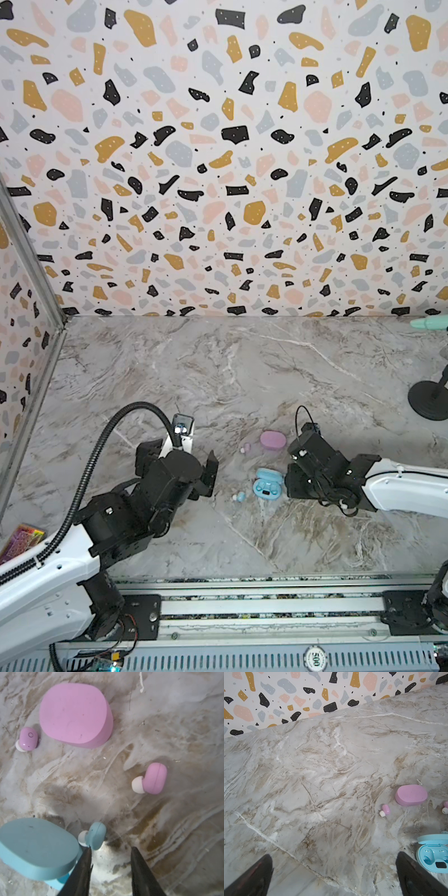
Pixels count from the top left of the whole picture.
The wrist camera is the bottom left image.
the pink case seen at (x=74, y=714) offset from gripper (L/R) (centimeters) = 2.5 to the left
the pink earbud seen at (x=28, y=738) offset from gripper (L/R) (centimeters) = 7.8 to the left
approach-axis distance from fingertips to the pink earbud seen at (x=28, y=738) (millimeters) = 65
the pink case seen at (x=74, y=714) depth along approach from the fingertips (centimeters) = 4.0
